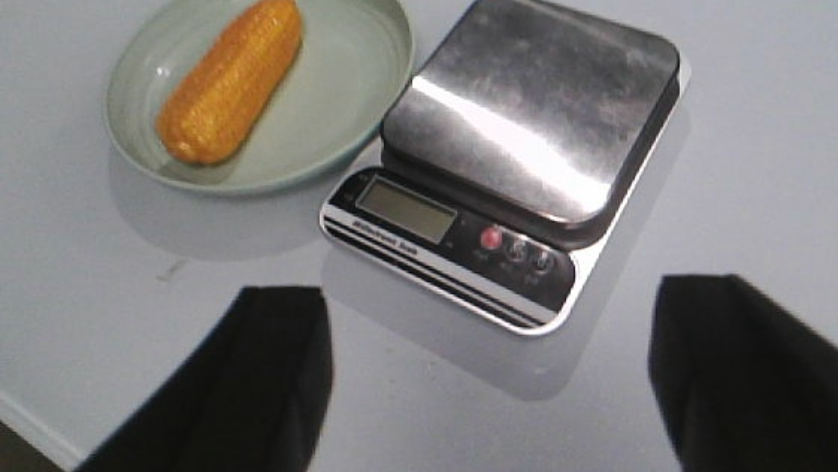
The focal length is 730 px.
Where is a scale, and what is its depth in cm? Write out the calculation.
Pixel: (489, 188)
Edge pixels: (404, 91), (625, 204)
Size in the image = √((625 - 404)² + (204 - 91)²) = 248 px
Physical size ≈ 14.0 cm
Distance = focal length × physical size / size in the image = 730 × 14.0 / 248 = 41.2 cm
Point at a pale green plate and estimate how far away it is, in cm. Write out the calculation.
Pixel: (350, 69)
Edge pixels: (108, 129), (410, 29)
Size in the image = √((410 - 108)² + (129 - 29)²) = 318 px
Physical size ≈ 19.3 cm
Distance = focal length × physical size / size in the image = 730 × 19.3 / 318 = 44.3 cm
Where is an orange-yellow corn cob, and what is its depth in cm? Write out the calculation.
Pixel: (206, 117)
Edge pixels: (203, 57), (266, 99)
Size in the image = √((266 - 203)² + (99 - 57)²) = 76 px
Physical size ≈ 4.5 cm
Distance = focal length × physical size / size in the image = 730 × 4.5 / 76 = 43.2 cm
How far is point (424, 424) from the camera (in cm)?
34.2
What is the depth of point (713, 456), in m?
0.09
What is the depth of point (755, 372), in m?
0.09
